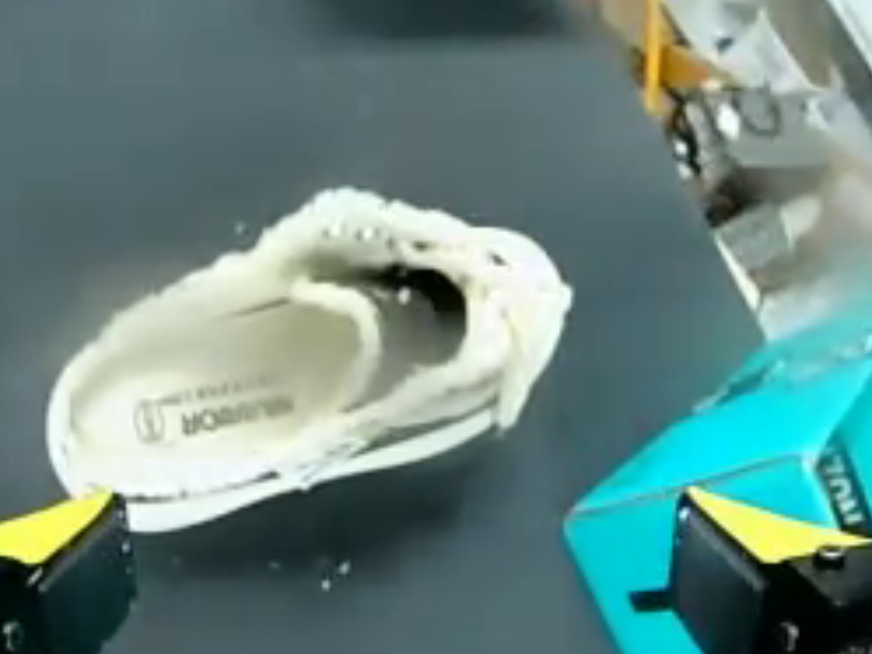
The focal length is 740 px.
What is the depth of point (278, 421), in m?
0.30
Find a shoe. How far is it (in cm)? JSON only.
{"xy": [379, 333], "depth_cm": 27.3}
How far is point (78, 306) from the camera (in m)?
0.30
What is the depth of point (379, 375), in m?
0.28
